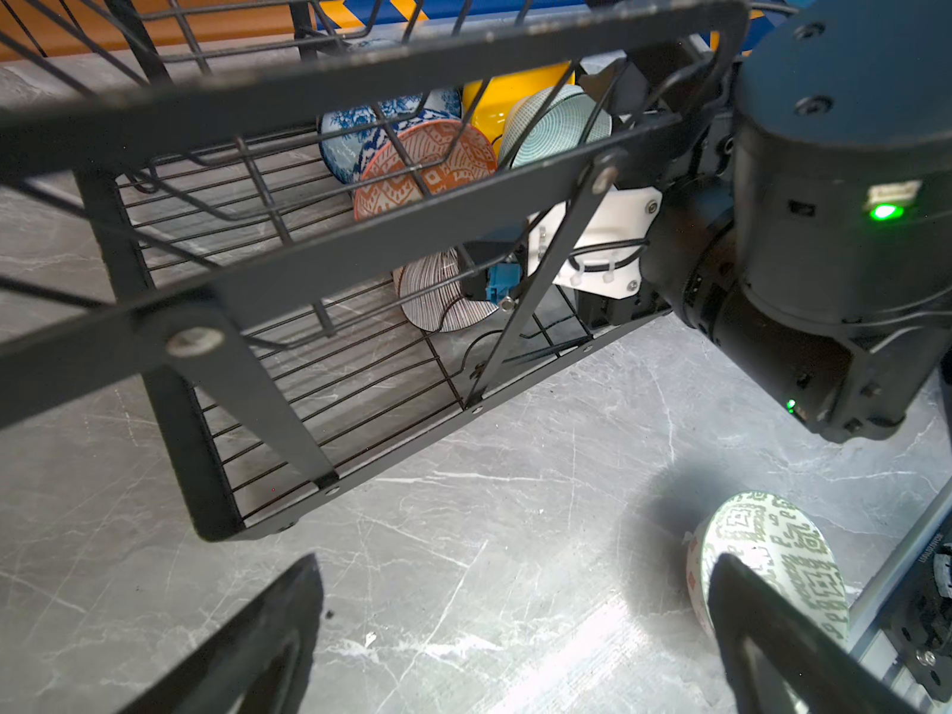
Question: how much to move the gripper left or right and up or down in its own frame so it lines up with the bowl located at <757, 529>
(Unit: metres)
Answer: right 0.198 metres and down 0.181 metres

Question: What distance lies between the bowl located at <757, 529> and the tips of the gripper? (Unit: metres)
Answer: 0.316 metres

